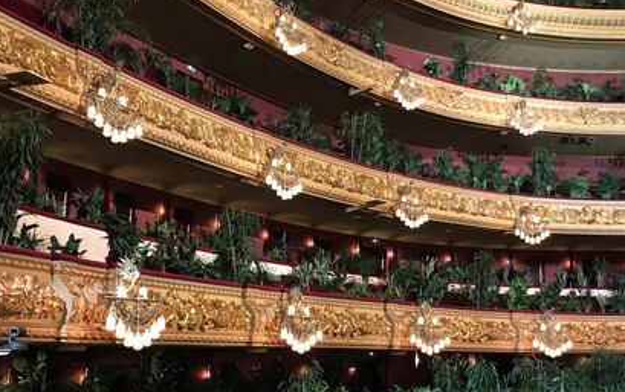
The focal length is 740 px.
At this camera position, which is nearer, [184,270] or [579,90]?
[184,270]

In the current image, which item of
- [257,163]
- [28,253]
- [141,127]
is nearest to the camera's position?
[28,253]

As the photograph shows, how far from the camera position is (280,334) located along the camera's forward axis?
1456 centimetres

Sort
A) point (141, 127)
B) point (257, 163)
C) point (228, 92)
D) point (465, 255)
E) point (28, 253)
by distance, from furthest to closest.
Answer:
point (465, 255)
point (228, 92)
point (257, 163)
point (141, 127)
point (28, 253)

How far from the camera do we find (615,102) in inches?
998

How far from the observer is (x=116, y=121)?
1191 cm

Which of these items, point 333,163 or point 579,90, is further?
point 579,90

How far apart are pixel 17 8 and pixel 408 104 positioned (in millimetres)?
10864

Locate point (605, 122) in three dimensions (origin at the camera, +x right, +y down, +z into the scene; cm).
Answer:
(1023, -256, 2528)

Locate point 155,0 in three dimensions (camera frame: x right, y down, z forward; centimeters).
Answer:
(-326, -406, 1576)

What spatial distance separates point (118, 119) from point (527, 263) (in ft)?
62.4

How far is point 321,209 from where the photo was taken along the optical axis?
64.2 feet

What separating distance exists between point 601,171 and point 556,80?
396cm

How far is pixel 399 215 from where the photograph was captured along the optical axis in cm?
1952

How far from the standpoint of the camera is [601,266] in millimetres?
26070

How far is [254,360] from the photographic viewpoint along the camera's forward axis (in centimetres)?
1763

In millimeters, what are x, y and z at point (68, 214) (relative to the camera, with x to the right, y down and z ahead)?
(-4640, 358, 14289)

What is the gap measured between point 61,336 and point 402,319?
393 inches

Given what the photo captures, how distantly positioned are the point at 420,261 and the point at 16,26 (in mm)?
16108

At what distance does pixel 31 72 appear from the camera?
11.0 meters

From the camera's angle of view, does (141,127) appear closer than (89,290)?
No

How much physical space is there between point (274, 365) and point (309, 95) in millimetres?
8294

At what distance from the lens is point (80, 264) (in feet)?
35.0
